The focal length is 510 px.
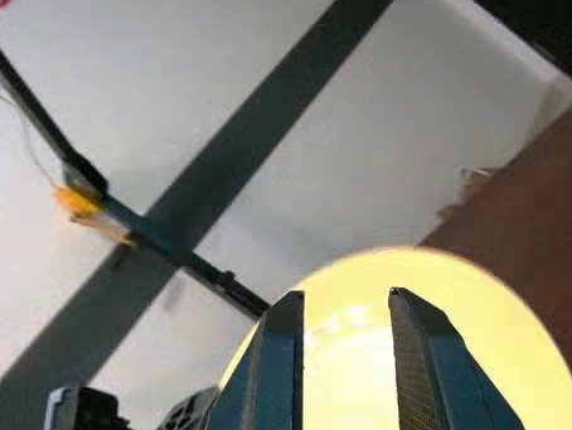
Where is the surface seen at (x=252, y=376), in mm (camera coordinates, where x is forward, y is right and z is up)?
(78, -5, -25)

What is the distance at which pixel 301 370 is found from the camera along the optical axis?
0.08 meters

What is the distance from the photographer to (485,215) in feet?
1.71

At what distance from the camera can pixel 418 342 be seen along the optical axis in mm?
86

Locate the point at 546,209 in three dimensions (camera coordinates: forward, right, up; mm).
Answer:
(417, 215, 4)

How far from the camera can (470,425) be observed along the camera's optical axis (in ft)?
0.23

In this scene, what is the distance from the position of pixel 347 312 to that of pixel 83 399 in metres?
0.21

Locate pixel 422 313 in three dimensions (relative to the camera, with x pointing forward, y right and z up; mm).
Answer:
(94, 26, -18)

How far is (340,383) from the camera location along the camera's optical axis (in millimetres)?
236

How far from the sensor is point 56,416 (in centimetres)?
34.9

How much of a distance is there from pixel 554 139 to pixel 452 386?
1.595ft

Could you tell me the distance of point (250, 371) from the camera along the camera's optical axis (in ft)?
0.26

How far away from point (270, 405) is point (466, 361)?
0.107 feet

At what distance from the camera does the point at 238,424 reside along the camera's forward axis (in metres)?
0.07

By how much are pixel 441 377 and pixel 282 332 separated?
0.087 ft

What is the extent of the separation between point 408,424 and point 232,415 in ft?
0.10

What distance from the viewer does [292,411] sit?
7.0 cm

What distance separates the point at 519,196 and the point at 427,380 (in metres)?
0.45
